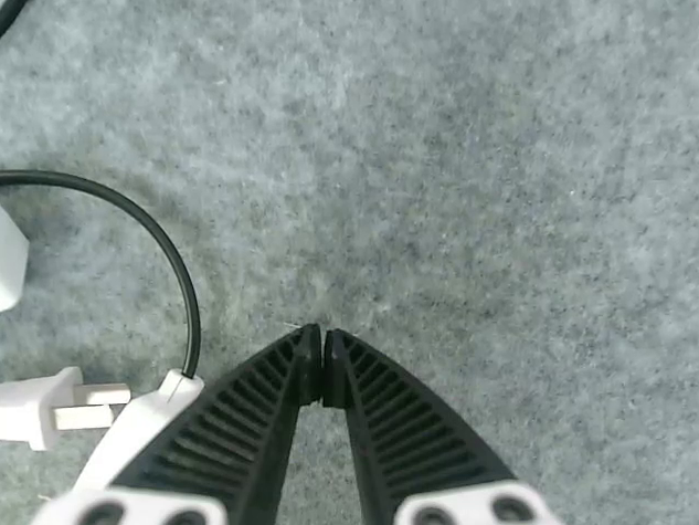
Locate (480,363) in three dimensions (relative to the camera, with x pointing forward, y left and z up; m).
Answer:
(0.155, -0.041, -0.031)

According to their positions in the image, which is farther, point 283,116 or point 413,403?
point 283,116

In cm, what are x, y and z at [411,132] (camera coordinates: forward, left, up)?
(15.6, -1.9, 4.1)

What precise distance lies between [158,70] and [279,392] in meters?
0.108

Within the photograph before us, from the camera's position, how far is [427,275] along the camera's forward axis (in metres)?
0.155

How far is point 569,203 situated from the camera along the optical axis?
15.8 centimetres

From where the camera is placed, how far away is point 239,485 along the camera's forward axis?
81mm

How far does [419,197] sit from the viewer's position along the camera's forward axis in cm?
15.6

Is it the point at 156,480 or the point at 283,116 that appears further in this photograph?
the point at 283,116

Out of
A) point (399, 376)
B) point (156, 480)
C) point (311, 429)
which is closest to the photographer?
point (156, 480)

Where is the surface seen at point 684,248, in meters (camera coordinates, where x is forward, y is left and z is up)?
(0.159, -0.108, 0.005)

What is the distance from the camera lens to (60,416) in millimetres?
135

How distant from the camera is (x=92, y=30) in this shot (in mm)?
153

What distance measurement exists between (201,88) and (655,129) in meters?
0.145

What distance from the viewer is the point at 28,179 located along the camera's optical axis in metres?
0.148

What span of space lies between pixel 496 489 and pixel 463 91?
121 millimetres

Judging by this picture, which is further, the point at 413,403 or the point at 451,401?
the point at 451,401

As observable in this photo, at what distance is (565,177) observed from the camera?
158mm

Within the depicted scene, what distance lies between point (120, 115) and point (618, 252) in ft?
0.527

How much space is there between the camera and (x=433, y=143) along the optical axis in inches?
6.16

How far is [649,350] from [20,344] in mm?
194

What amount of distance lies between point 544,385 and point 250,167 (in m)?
0.114

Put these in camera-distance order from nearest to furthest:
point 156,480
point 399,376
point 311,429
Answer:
point 156,480 → point 399,376 → point 311,429
